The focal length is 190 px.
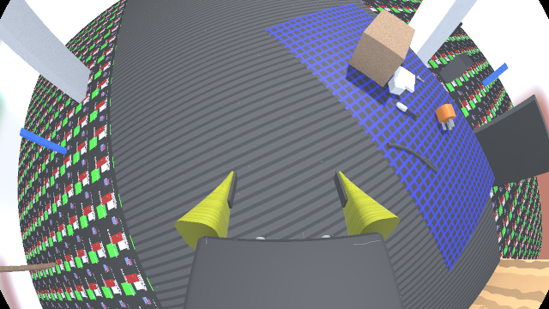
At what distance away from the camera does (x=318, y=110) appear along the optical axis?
0.298 meters

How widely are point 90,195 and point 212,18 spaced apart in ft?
5.589

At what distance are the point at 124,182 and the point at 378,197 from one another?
0.428 meters

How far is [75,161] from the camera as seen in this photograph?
1125mm

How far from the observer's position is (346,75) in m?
0.319

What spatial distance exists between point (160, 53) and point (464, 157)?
2.410 feet

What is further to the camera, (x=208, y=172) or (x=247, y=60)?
(x=247, y=60)

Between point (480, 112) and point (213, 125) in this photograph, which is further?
point (480, 112)

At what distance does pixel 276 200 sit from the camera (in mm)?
260

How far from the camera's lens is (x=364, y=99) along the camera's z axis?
0.306 m

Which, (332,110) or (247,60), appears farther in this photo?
(247,60)

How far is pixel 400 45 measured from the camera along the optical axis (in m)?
0.241

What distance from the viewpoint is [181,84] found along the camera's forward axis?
314 mm

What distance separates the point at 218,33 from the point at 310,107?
10.78 inches

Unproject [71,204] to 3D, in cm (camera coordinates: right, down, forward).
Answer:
(-191.8, 47.4, 101.3)

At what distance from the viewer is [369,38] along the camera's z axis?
24.7 cm

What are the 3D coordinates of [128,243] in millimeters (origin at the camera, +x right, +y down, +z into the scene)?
(-1043, 633, 972)

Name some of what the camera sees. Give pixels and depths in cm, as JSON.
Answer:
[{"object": "cube", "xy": [396, 86], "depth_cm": 28.9}, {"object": "plug", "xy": [405, 109], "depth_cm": 29.2}, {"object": "box", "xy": [383, 47], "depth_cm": 24.4}, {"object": "charger", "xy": [446, 115], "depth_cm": 26.7}]
